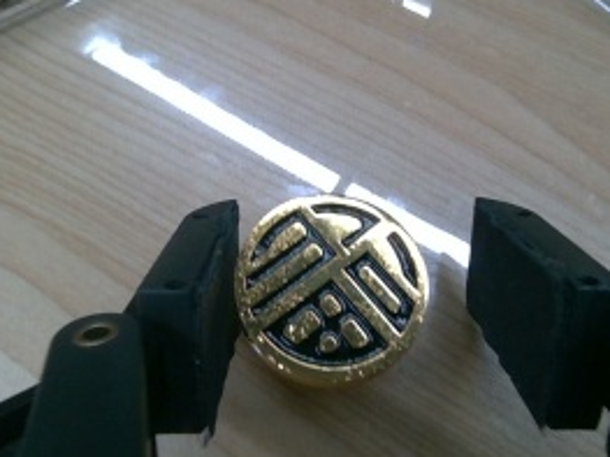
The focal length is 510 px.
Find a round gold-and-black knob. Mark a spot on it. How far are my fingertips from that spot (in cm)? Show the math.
Where the fingertips would meet: pixel (352, 231), depth ≈ 11.2 cm
Round gold-and-black knob: pixel (332, 284), depth ≈ 8.7 cm
Ahead = object depth − fingertip depth = 8.7 − 11.2 = -2.5 cm
Right of the fingertips ≈ -0.5 cm
Down from the fingertips ≈ 0.8 cm
Distance = √(ahead² + right² + down²) = √((-2.5)² + (-0.5)² + 0.8²) = 2.7 cm
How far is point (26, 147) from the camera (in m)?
0.130
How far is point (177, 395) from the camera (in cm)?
6.7
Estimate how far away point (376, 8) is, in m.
0.150
